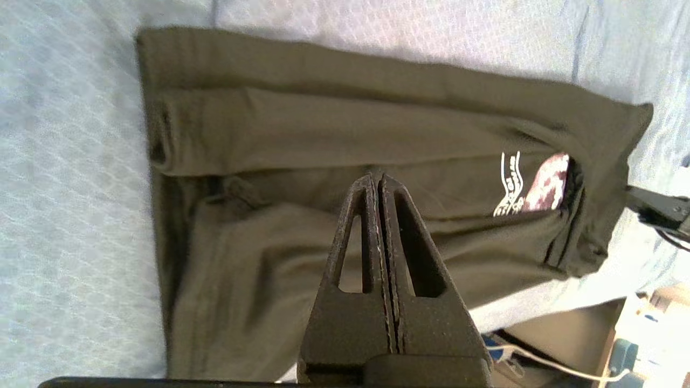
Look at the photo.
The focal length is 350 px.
Measured from the camera, the spot at pixel column 209, row 290 is 175 mm away.
Depth-wise, of the spot at pixel column 70, row 20 and the spot at pixel column 380, row 93, the nearer is the spot at pixel column 70, row 20.
The z-distance from the camera to the garment at column 323, row 124 is 185 mm.
In this image, the depth of the spot at pixel column 222, row 289 is roughly 179 mm.
